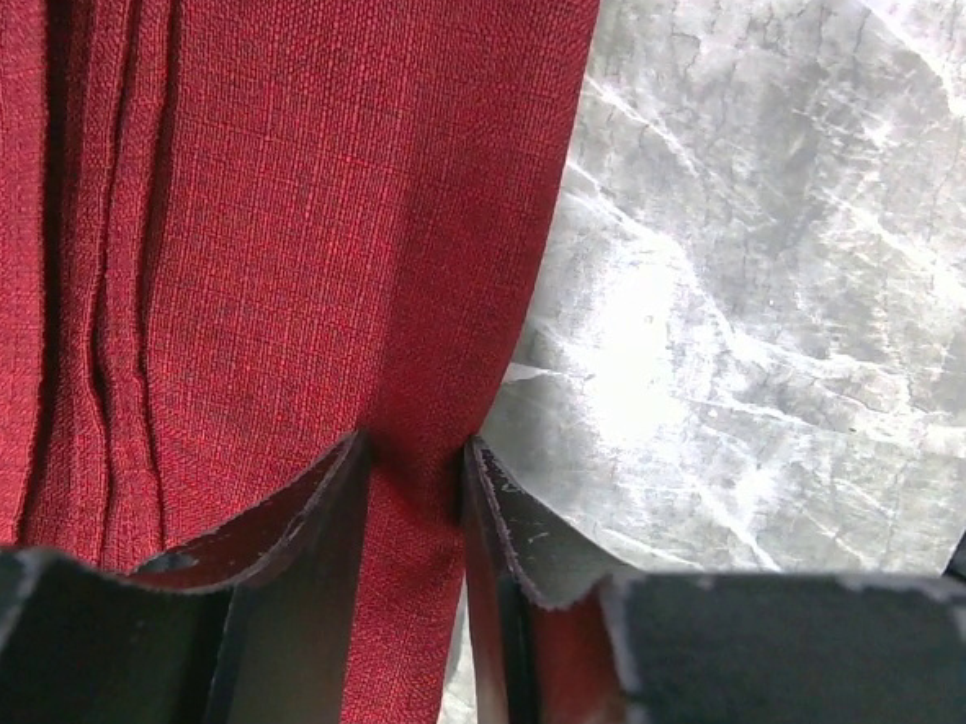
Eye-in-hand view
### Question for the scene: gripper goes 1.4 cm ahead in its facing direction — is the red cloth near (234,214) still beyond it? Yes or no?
Yes

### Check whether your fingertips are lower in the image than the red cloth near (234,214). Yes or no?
Yes

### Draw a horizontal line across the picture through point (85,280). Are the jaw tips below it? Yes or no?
Yes

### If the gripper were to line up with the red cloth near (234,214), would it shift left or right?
Left

